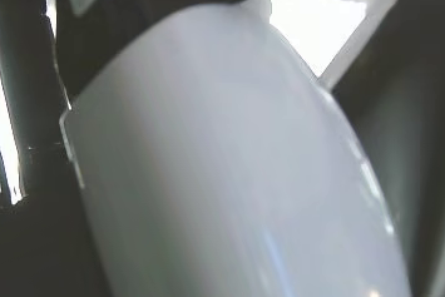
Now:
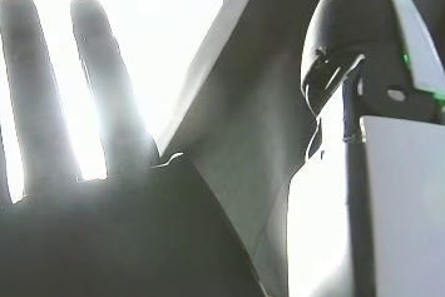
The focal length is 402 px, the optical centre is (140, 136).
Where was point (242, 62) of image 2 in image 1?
[370, 75]
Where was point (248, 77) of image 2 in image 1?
[374, 91]
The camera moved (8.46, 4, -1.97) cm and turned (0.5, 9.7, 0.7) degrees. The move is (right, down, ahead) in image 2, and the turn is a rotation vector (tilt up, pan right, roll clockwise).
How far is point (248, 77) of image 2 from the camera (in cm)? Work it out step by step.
In image 1: (374, 91)
Lens distortion: too large to triangulate
Estimated depth ≈ 82.4 cm
